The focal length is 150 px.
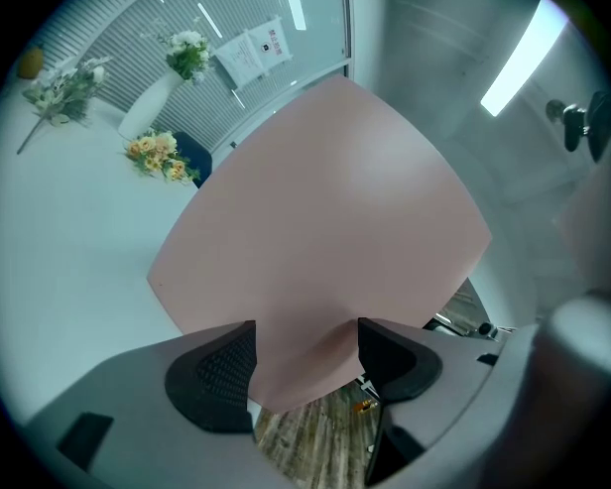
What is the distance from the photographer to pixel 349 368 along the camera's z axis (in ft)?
0.303

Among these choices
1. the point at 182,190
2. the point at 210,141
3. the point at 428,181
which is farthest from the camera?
the point at 210,141

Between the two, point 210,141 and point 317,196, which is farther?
point 210,141

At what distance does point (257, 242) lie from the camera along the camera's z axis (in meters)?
0.095

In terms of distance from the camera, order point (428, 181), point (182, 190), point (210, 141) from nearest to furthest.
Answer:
1. point (428, 181)
2. point (182, 190)
3. point (210, 141)

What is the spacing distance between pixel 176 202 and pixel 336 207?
0.399m

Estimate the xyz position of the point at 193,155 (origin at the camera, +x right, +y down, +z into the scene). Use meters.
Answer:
(-0.655, -0.528, 0.688)

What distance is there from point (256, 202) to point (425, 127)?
9.716 feet

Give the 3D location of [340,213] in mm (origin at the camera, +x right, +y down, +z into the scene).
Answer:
(23, -20, 94)

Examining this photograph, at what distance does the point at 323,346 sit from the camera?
0.095 meters

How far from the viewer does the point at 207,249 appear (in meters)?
0.095

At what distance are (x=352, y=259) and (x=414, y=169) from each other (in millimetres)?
83

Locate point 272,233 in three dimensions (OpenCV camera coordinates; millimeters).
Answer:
(-21, -7, 95)

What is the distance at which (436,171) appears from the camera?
0.291 ft

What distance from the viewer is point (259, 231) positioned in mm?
95

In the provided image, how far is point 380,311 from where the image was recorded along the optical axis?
3.71 inches

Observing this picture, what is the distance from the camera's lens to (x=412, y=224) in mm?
92

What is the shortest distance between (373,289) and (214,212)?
12.2 cm

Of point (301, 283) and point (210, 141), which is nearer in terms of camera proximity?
point (301, 283)

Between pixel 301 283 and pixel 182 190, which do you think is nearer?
pixel 301 283

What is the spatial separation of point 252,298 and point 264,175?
0.083m

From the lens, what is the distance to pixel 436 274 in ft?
0.305

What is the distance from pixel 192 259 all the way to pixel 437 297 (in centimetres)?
19.3
